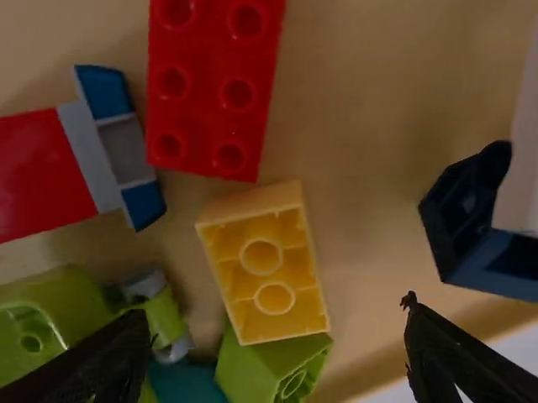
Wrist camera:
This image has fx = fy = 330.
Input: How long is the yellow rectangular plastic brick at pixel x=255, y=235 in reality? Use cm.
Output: 5.0
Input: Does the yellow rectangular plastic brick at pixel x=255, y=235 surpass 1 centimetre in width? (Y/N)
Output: Y
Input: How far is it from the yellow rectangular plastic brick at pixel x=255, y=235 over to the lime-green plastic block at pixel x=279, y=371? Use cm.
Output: 5.2
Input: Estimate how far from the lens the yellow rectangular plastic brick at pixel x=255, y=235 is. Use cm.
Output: 9.6
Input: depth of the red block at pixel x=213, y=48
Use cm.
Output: 8.0
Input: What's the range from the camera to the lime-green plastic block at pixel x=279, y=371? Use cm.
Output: 11.3
